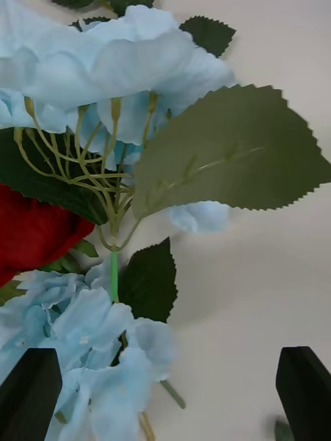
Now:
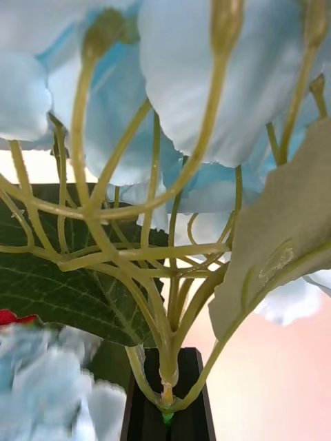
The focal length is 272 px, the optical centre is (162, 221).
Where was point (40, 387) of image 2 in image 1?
[80, 321]
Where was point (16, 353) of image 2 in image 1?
[44, 297]
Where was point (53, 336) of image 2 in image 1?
[78, 280]
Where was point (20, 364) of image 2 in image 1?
[51, 306]
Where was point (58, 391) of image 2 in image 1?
[100, 324]
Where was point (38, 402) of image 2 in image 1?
[81, 335]
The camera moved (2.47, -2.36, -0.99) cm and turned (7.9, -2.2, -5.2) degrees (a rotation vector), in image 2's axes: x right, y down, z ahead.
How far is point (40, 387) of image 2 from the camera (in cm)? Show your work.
Same point in image 1: (80, 321)
Lens distortion: small
With the camera's turn undone = (80, 321) rotated by (-7.9, 2.2, 5.2) degrees = (76, 357)
Parallax in x = 76 - 40 = 36 px
Pixels from centre = 76 - 162 = -86 px
Depth = (focal length · move right - pixels from centre · move ahead) / parallax = (272 · 2.47 - (-86) · (-0.99)) / 36 = (671.84 - 85.14) / 36 = 586.7 / 36 = 16.3 cm
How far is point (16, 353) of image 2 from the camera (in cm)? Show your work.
Same point in image 1: (44, 297)
Lens distortion: small
With the camera's turn undone = (44, 297) rotated by (-7.9, 2.2, 5.2) degrees = (43, 326)
Parallax in x = 43 - 16 = 27 px
Pixels from centre = 43 - 162 = -119 px
Depth = (focal length · move right - pixels from centre · move ahead) / parallax = (272 · 2.47 - (-119) · (-0.99)) / 27 = (671.84 - 117.81) / 27 = 554.03 / 27 = 20.5 cm
